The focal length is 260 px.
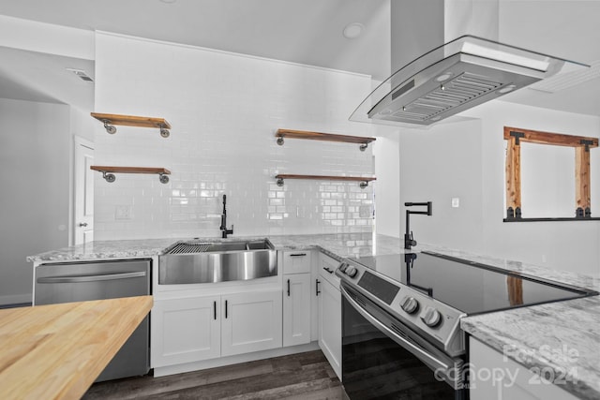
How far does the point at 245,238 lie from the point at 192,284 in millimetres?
719

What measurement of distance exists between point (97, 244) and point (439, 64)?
263cm

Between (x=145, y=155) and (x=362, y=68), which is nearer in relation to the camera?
(x=145, y=155)

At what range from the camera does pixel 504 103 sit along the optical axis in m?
3.90

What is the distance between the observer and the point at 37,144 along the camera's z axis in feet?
11.0

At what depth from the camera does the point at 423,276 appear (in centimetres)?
116

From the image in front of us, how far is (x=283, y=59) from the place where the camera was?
273 centimetres

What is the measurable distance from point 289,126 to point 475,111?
280cm

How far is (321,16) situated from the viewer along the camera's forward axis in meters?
2.10

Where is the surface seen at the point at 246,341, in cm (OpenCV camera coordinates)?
(-40, 104, 191)

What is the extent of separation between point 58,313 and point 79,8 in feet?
8.18

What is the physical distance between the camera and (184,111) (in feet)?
8.19

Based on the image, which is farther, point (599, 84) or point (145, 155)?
point (599, 84)

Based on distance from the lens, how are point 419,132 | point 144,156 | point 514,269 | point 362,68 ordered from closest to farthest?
point 514,269 < point 144,156 < point 362,68 < point 419,132

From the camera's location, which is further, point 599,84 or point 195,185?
point 599,84

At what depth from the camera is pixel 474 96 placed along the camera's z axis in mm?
1430

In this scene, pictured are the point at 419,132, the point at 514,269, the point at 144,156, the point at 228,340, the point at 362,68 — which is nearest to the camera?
the point at 514,269

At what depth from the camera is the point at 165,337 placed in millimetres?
1787

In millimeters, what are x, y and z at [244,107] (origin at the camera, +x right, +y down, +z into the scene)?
(-570, -949, 2654)

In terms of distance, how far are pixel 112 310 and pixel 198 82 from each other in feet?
7.82

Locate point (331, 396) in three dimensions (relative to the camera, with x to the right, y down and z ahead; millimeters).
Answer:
(201, 1258, 1658)

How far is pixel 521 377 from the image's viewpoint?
0.60m

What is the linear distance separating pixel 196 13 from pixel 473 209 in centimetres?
400
